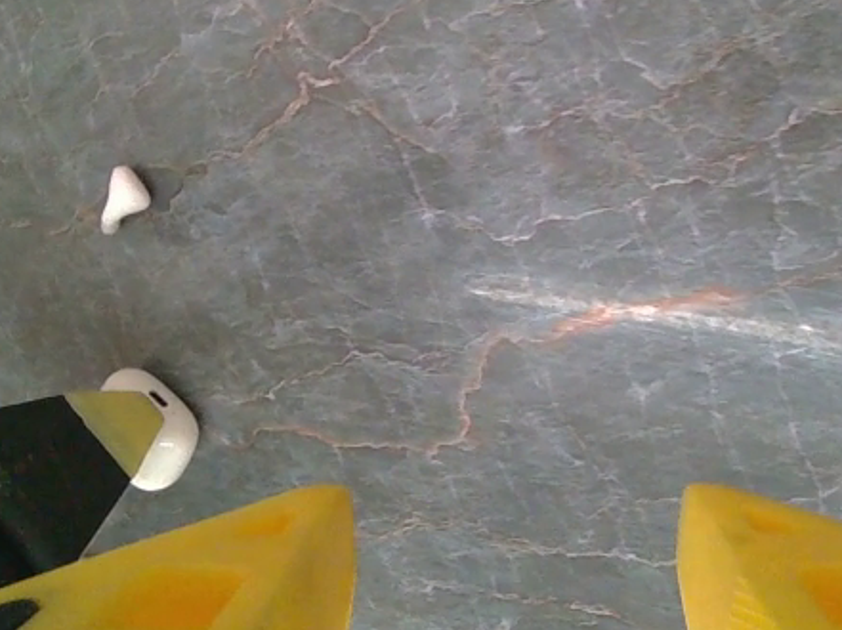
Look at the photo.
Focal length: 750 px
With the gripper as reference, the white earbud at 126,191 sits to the left.
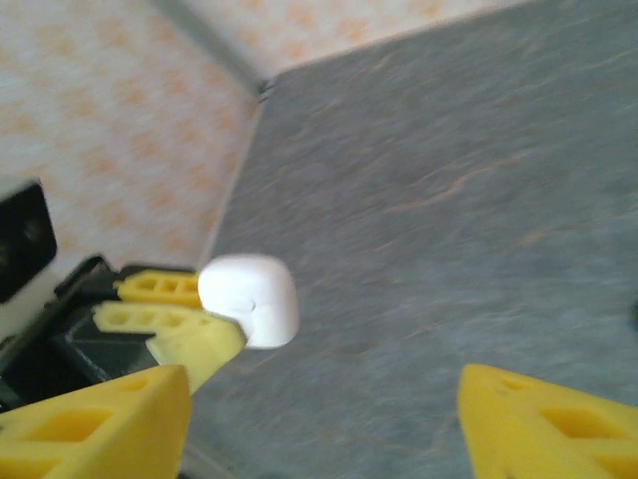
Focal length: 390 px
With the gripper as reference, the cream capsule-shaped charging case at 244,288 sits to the left.
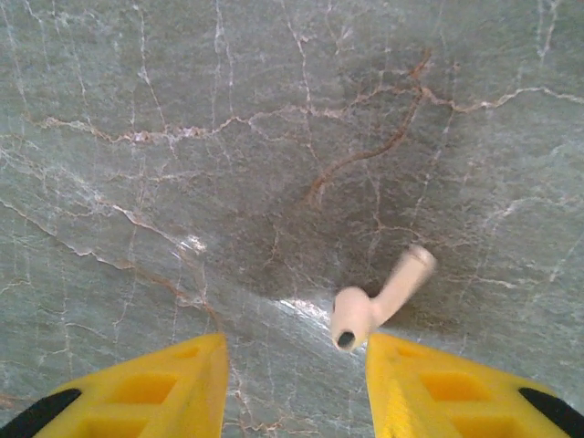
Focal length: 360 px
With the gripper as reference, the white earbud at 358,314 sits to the right.
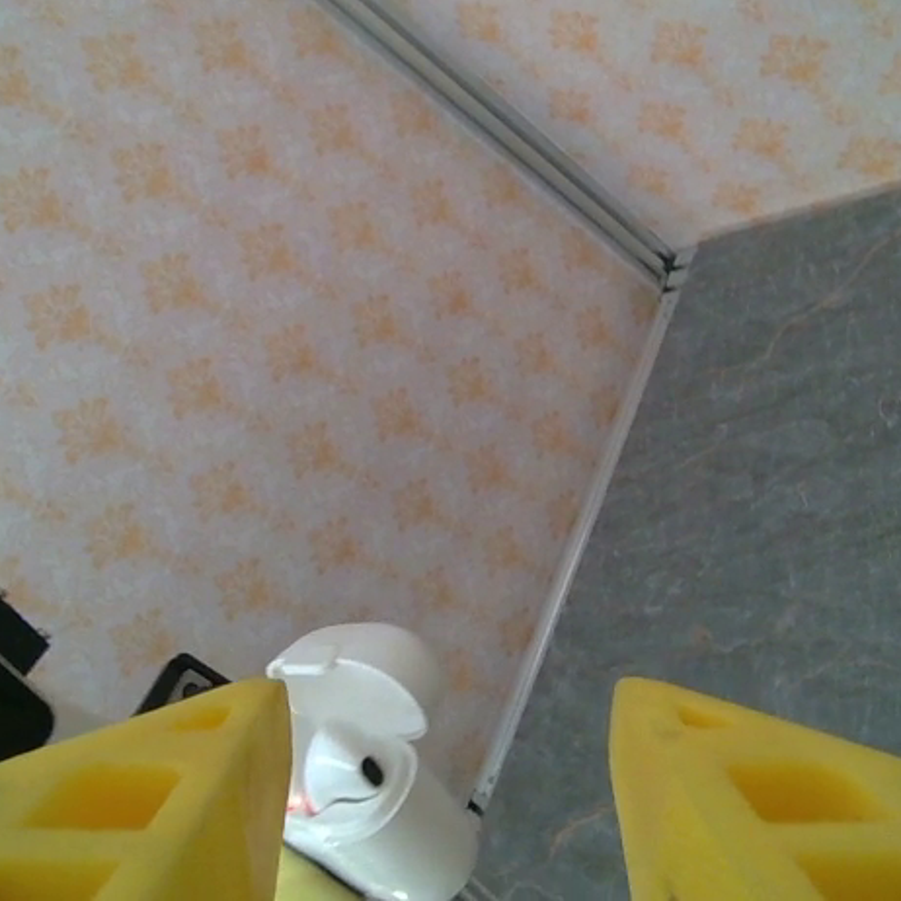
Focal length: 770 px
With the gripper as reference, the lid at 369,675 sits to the left.
